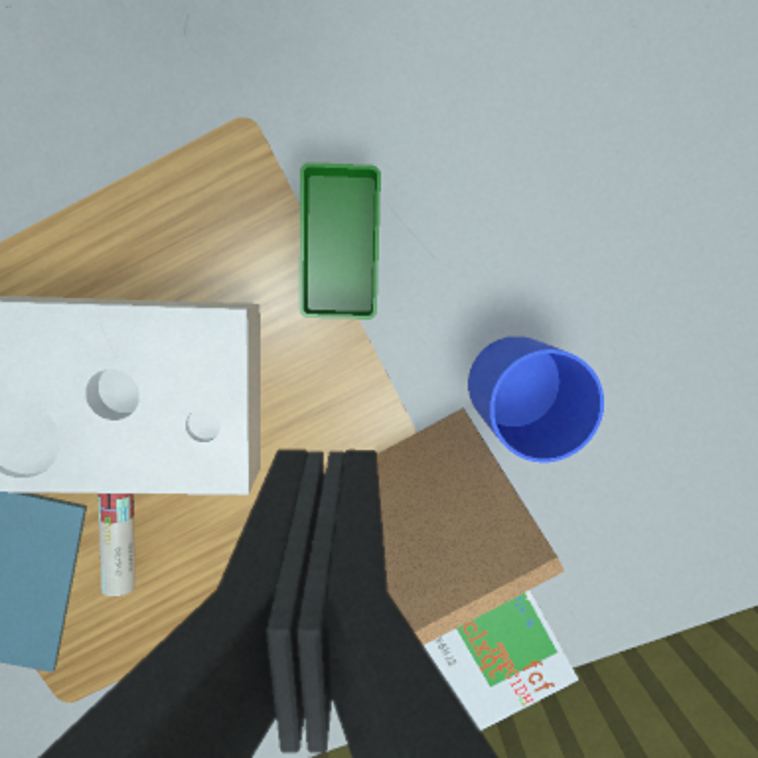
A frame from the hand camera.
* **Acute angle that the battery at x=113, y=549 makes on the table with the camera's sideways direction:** 87 degrees
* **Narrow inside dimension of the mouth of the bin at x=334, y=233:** 3.5 cm
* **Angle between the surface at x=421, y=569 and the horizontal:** 70 degrees
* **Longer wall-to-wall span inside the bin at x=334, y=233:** 7.1 cm
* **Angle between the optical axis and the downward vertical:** 11 degrees
